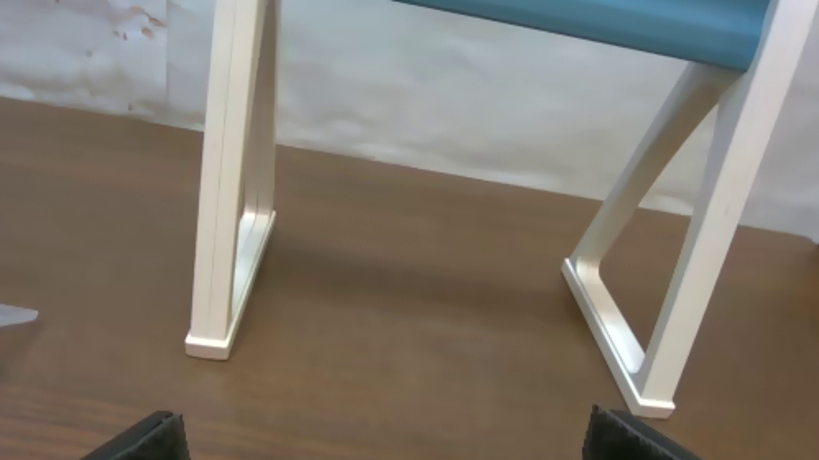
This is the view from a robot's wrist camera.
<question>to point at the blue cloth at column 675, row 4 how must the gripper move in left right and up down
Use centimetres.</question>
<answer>Right: 14.5cm, then up: 5.5cm</answer>
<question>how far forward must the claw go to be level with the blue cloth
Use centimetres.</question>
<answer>Approximately 23.7cm</answer>
